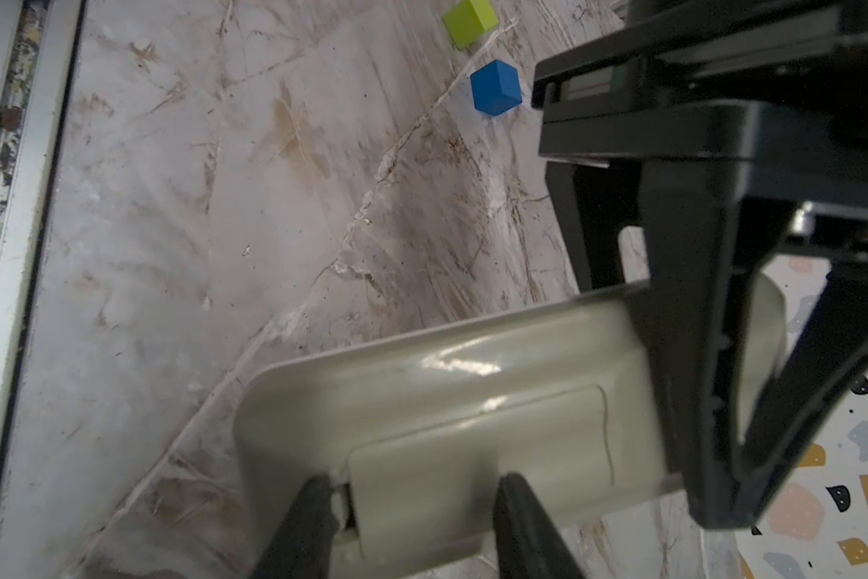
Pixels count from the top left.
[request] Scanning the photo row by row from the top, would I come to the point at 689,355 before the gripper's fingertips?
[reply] yes
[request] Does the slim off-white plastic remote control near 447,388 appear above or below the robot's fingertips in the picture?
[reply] above
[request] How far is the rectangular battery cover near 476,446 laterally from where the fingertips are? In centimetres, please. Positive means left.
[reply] -1.3
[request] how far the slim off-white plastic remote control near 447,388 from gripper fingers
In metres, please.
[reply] 0.021
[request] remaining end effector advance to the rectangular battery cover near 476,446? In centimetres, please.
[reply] 0.7
